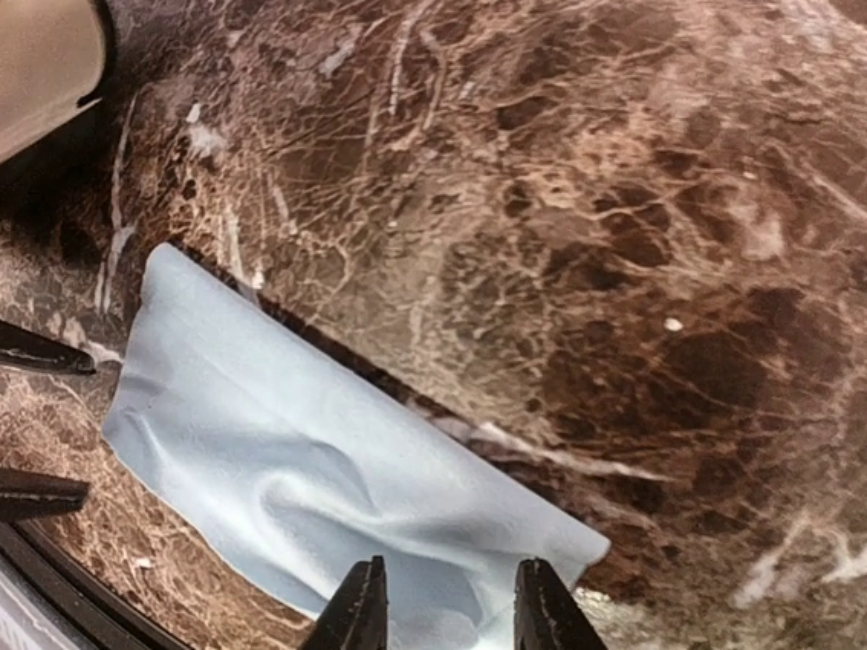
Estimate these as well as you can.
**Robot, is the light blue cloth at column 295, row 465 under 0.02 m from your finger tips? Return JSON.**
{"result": false}

